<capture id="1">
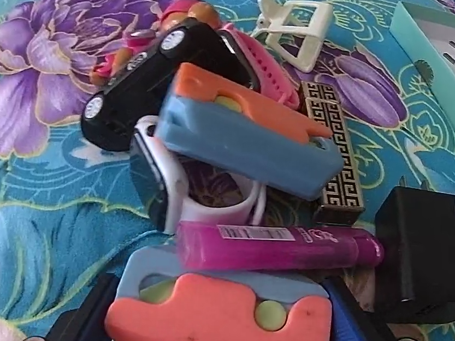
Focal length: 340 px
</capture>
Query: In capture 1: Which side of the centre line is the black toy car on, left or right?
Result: left
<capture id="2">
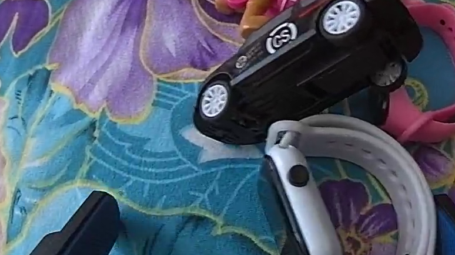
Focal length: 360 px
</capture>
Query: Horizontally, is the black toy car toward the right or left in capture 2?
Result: right
